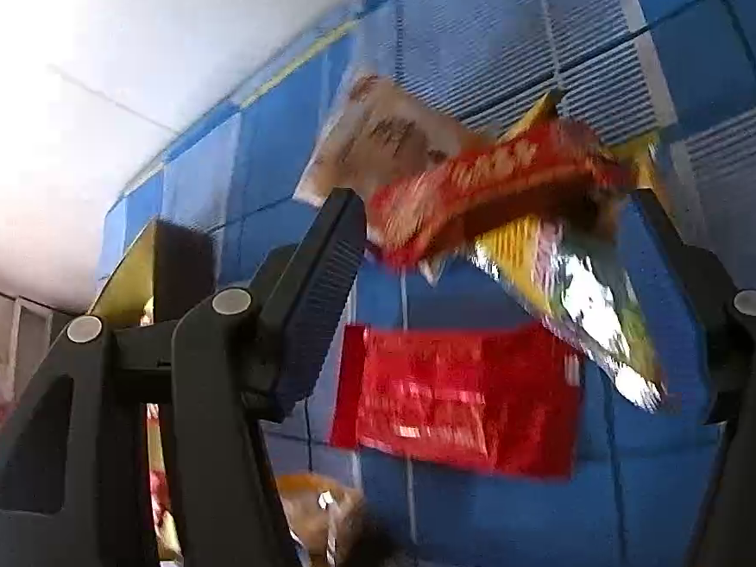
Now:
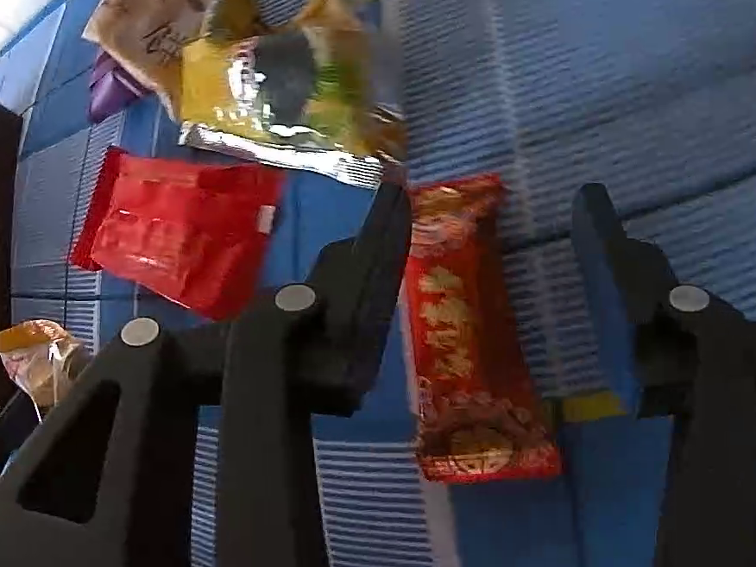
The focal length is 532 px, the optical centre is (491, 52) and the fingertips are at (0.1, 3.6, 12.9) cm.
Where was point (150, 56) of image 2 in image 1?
[393, 220]
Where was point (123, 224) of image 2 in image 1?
[393, 391]
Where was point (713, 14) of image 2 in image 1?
out of view
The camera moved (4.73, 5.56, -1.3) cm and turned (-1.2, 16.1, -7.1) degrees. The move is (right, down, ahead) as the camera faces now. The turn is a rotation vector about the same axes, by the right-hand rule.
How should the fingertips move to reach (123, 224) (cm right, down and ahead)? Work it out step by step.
Match in image 1: (393, 391)
Lens distortion: too large to triangulate
Estimated depth ≈ 17.7 cm
Right of the camera ≈ -15.6 cm
Down from the camera ≈ 7.3 cm
From the fingertips = (right, down, depth) - fingertips = (-15.6, 7.3, 17.7) - (0.1, 3.6, 12.9) = (-15.7, 3.7, 4.8) cm
Between the fingers? no
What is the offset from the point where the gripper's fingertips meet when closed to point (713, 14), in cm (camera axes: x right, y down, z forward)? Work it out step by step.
Match in image 1: out of view, so can't triangulate
Estimated depth ≈ 14.9 cm
Right of the camera ≈ 6.6 cm
Down from the camera ≈ -1.1 cm
From the fingertips = (right, down, depth) - fingertips = (6.6, -1.1, 14.9) - (0.1, 3.6, 12.9) = (6.5, -4.7, 2.0) cm
Between the fingers? no
